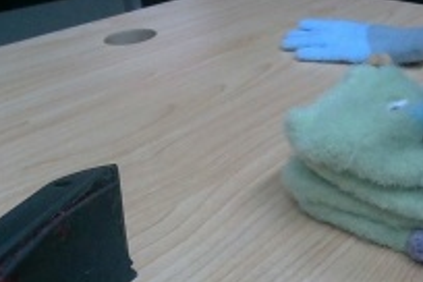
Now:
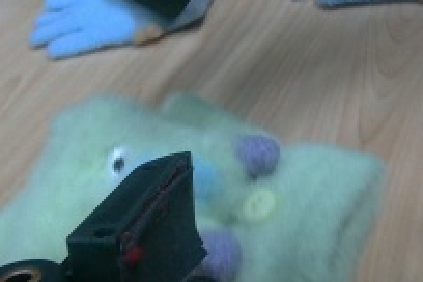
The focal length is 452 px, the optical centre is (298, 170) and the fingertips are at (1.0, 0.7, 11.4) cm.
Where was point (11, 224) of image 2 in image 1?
[322, 114]
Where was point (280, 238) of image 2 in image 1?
out of view
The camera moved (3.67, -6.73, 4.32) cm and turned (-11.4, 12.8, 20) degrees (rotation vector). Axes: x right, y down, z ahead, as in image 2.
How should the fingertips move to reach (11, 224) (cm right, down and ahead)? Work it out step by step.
Match in image 1: (322, 114)
Lens distortion: small
Corrected for the turn = (322, 114) rotated by (11.4, -12.8, -20) degrees = (182, 32)
Shift in y = 32 − 224 = -192 px
Pixels from centre = 32 − 170 = -138 px
Depth = (focal length × move down − pixels from centre × move ahead) / shift = (452 × (-6.73) − (-138) × 4.32) / (-192) = (-3041.96 − (-596.16)) / (-192) = -2445.8 / (-192) = 12.7 cm
Right of the camera = (x − centre x) × depth / focal length = (11 − 298) × 12.7 / 452 = -8.1 cm
Down from the camera = (y − centre y) × depth / focal length = (224 − 170) × 12.7 / 452 = 1.5 cm
Offset = (right, down, depth) − fingertips = (-8.1, 1.5, 12.7) − (1.0, 0.7, 11.4) = (-9.1, 0.8, 1.3) cm
If I closed now, would that point be between the fingertips? no
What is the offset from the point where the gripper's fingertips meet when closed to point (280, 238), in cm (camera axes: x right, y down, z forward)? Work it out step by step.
Match in image 1: out of view, so can't triangulate
Estimated depth ≈ 12.6 cm
Right of the camera = (x − centre x) × depth / focal length = (280 − 298) × 12.6 / 452 = -0.5 cm
Down from the camera = (y − centre y) × depth / focal length = (238 − 170) × 12.6 / 452 = 1.9 cm
Offset = (right, down, depth) − fingertips = (-0.5, 1.9, 12.6) − (1.0, 0.7, 11.4) = (-1.5, 1.2, 1.2) cm
If I closed now, would that point be between the fingertips? maybe
